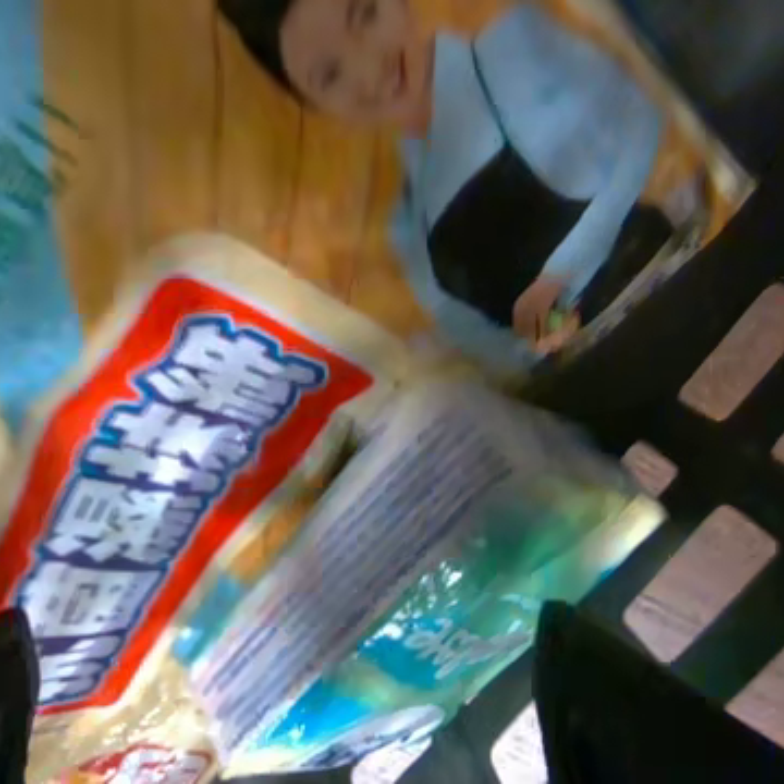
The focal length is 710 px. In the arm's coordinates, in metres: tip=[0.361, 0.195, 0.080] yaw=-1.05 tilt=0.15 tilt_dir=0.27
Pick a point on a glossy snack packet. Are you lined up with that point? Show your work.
Glossy snack packet: pixel (181, 438)
Spot straight below the gripper: (279, 549)
Gap right in the picture ≈ -0.014 m
Gap up in the picture ≈ 0.024 m
Picture right, in the arm's axes = (cos(yaw), sin(yaw)) = (cos(-1.05), sin(-1.05)) = (0.498, -0.867)
Picture up, in the arm's axes = (-sin(yaw), cos(yaw)) = (0.867, 0.498)
Move = gap right * picture right + gap up * picture up = -0.014 * (0.498, -0.867) + 0.024 * (0.867, 0.498) = (0.014, 0.024) m
Target = tip + move = (0.361, 0.195) + (0.014, 0.024) = (0.375, 0.219) m
Distance to move = sqrt(0.014^2 + 0.024^2) = 0.028 m
Lined up (within 0.02 m)? 0.028 >= 0.02, so no
